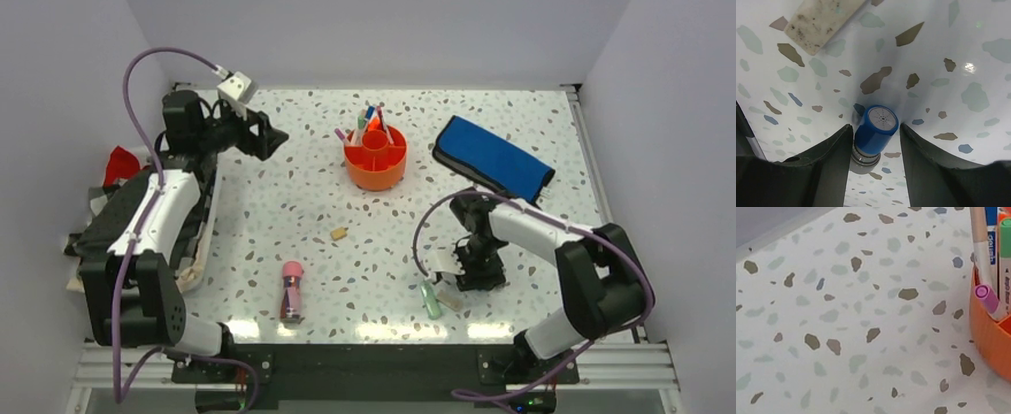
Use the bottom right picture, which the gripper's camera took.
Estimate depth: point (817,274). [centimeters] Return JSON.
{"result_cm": 47.2}
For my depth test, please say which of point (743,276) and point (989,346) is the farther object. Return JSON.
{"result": "point (743,276)"}
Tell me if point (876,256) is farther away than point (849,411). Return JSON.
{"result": true}
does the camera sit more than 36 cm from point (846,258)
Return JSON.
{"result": true}
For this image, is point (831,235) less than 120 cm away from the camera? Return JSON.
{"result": true}
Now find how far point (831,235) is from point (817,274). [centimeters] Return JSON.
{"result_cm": 5.7}
